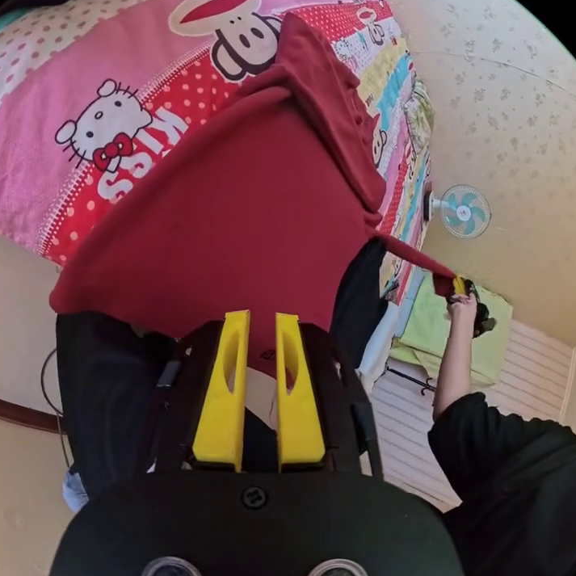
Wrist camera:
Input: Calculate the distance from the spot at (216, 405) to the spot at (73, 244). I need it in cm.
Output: 20.1
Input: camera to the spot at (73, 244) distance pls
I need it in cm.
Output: 14.6
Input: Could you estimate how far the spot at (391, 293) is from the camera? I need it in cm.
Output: 106.3
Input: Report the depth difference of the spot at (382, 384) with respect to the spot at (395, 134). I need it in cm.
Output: 165.4
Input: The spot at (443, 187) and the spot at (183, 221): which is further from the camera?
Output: spot at (443, 187)
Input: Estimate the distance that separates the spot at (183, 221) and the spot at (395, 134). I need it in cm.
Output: 89.4
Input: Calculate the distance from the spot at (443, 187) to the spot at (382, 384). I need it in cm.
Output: 209.6
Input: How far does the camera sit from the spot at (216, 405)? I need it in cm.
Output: 6.8
